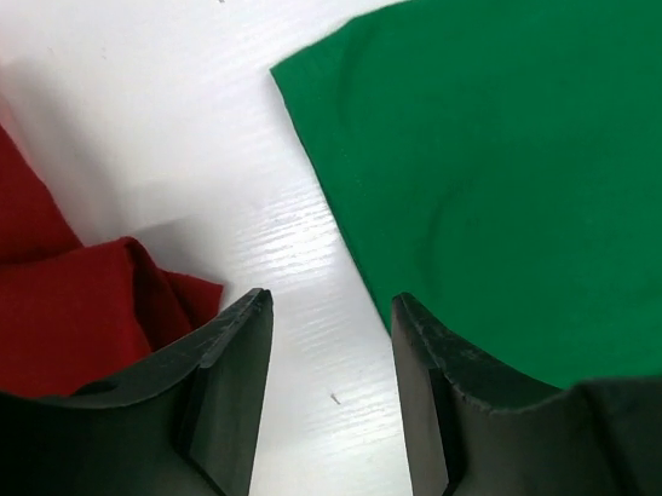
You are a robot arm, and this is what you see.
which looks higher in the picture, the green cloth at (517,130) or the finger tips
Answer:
In the picture, the green cloth at (517,130) appears higher than the finger tips.
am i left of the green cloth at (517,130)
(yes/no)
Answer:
yes
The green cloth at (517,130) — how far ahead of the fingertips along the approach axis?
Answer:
Estimated 3.4in.
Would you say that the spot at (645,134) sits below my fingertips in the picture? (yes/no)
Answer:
No.
